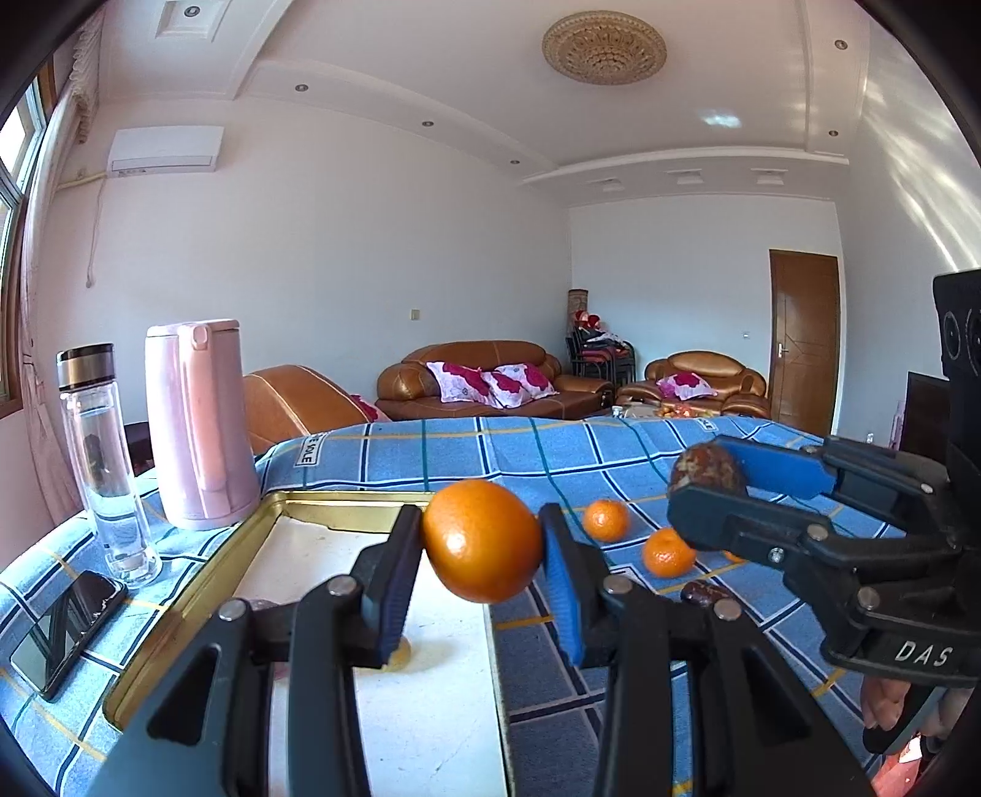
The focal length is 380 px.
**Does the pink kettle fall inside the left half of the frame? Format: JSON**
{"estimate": "yes"}

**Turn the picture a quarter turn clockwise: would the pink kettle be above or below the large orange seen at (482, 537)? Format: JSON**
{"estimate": "above"}

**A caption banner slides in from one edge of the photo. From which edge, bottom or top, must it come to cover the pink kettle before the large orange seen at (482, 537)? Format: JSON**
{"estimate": "top"}

